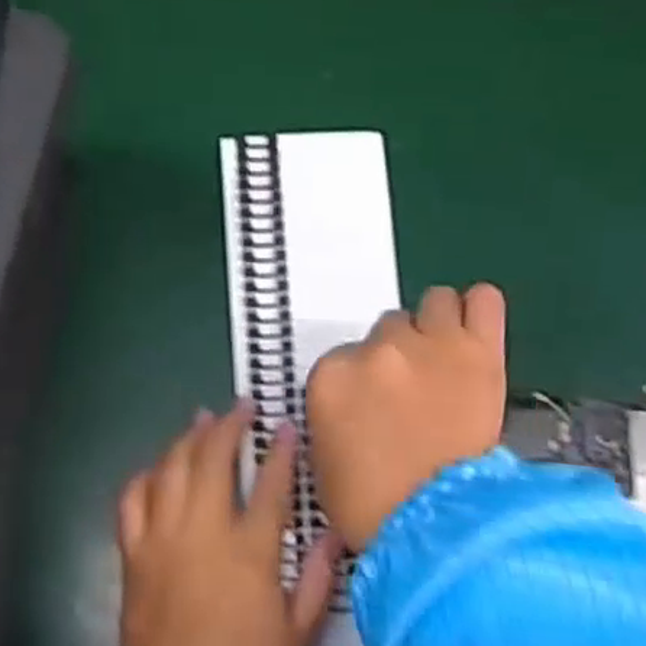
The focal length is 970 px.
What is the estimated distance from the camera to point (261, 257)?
435 mm

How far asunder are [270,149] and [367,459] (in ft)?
0.60

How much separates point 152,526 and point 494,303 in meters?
0.15

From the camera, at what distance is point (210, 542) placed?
1.189 ft

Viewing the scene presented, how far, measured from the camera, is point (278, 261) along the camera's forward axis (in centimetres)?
43.4

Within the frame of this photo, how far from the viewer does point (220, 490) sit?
37.1 cm

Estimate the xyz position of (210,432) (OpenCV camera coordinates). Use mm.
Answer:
(-45, 44, 385)

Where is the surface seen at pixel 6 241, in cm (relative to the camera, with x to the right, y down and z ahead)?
(-8.6, -2.2, 26.4)

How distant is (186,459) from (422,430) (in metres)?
0.10

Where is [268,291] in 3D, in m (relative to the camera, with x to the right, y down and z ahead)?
(-0.024, -0.013, 0.430)

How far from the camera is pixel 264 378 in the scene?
420mm

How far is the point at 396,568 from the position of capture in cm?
28.8

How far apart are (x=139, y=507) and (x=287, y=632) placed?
75mm

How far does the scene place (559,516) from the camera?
0.884 feet

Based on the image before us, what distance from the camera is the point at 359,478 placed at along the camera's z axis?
0.32m

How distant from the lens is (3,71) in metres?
0.28
